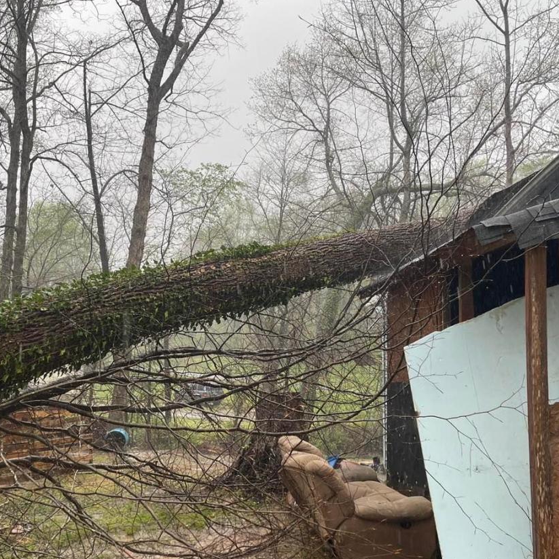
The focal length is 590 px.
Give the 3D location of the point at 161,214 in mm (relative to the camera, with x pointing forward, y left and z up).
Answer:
(18066, 3631, 1993)

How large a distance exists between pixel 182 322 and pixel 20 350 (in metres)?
1.94

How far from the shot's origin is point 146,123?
13997 millimetres

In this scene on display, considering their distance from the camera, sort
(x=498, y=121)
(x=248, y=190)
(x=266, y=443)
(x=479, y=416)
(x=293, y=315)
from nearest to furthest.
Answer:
(x=479, y=416) < (x=266, y=443) < (x=293, y=315) < (x=498, y=121) < (x=248, y=190)

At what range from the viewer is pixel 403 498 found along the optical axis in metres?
6.69

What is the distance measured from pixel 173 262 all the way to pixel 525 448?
14.0 ft

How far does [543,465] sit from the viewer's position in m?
4.32

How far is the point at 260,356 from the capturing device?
4.88 meters

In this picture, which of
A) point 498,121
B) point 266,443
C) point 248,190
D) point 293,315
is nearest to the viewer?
point 266,443

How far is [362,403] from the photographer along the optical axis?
16.5 feet

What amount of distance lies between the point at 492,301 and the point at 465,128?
11.3 metres

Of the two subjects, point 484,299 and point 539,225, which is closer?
point 539,225

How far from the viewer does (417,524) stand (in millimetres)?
6240

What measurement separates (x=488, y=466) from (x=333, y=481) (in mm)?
1589

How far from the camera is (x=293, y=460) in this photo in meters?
6.18

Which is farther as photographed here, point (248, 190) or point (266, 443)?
point (248, 190)

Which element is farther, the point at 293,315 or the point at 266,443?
the point at 293,315

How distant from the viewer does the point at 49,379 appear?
22.5 feet

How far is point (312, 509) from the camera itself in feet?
14.6

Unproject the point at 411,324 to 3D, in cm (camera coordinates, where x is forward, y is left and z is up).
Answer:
(430, -96, -33)

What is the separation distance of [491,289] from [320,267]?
227cm

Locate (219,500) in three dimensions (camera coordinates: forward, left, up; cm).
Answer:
(404, 42, -153)

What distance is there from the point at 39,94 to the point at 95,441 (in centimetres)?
925
